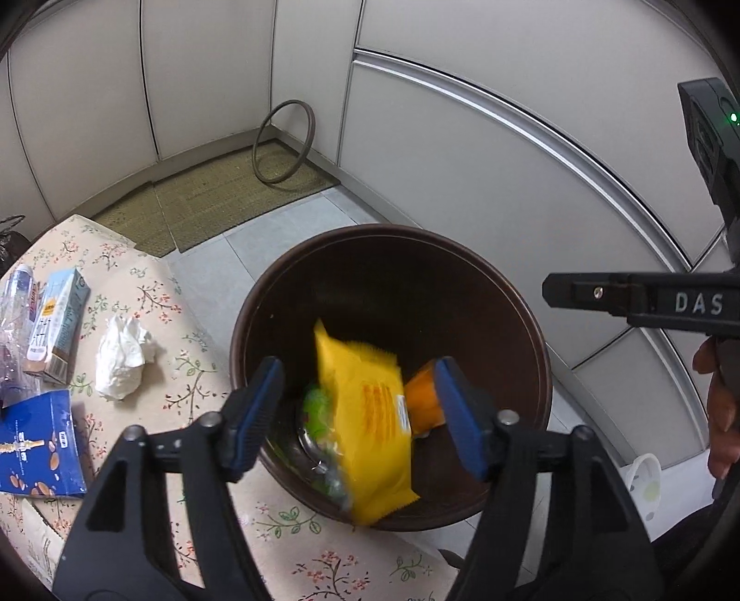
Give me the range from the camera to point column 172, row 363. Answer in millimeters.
It's 184 millimeters away.
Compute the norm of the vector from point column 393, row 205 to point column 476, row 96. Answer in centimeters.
roughly 31.6 centimeters
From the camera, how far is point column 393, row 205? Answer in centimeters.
About 61.5 centimeters.
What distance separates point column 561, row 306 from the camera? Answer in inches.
I'd say 4.9 inches.
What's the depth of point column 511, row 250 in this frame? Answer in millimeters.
Around 437 millimeters.
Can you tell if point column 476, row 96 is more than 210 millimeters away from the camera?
Yes
